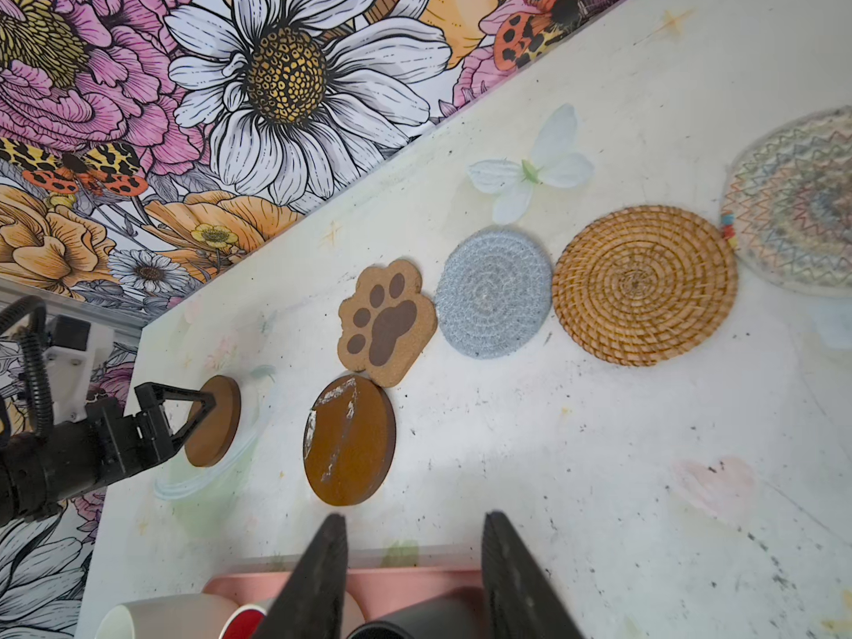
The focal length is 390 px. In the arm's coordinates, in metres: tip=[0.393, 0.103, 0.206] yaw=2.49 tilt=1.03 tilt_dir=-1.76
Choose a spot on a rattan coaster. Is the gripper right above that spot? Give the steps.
Rattan coaster: at (647, 274)
Spot straight below the gripper: (596, 508)
Gap right in the image ≈ 0.056 m
Gap up in the image ≈ 0.132 m
Image right, in the arm's axes = (cos(yaw), sin(yaw)) = (cos(2.49), sin(2.49)) = (-0.795, 0.606)
Image up, in the arm's axes = (-sin(yaw), cos(yaw)) = (-0.606, -0.795)
Move = gap right × image right + gap up × image up = 0.056 × (-0.795, 0.606) + 0.132 × (-0.606, -0.795) = (-0.125, -0.071) m
Goal = tip + move = (0.393, 0.103) + (-0.125, -0.071) = (0.268, 0.032) m
Length of the move = √((-0.125)² + (-0.071)²) = 0.144 m
Lined up (within 0.02 m)? 0.144 ≥ 0.02, so no
